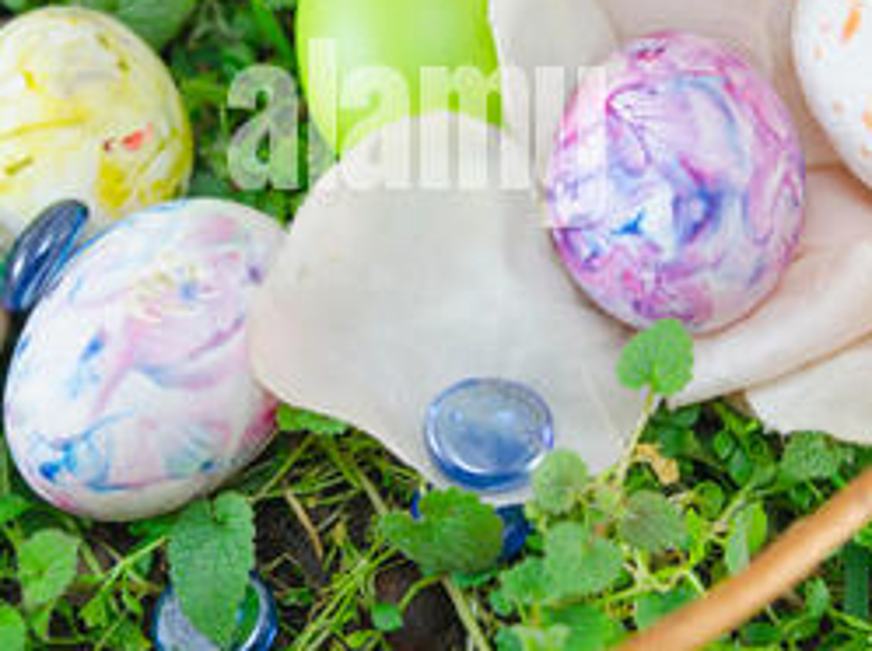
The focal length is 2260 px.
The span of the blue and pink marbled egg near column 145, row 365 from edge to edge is 1.7 inches.
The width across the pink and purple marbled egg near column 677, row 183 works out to 1.7 inches.
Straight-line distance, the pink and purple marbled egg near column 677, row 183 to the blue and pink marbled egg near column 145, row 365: 3.6 inches.
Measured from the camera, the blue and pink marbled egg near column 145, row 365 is 14.5 inches away.
